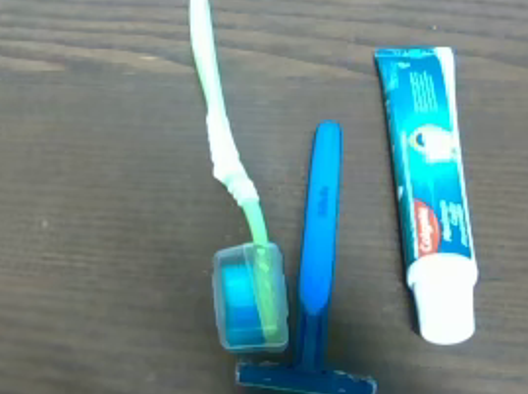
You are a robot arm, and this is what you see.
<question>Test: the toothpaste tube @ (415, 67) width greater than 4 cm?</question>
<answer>No.</answer>
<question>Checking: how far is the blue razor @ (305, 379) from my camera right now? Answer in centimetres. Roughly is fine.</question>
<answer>19 cm.</answer>
